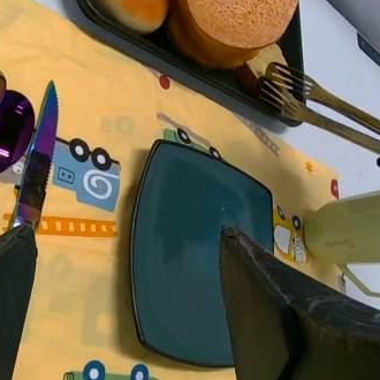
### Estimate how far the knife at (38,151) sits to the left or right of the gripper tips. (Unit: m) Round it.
0.07 m left

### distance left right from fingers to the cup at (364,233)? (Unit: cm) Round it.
24 cm right

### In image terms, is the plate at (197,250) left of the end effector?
no

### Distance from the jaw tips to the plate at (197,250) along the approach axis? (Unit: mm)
around 126 mm

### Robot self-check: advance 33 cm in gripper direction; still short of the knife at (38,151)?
no

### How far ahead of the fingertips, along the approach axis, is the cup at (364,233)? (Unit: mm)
around 184 mm

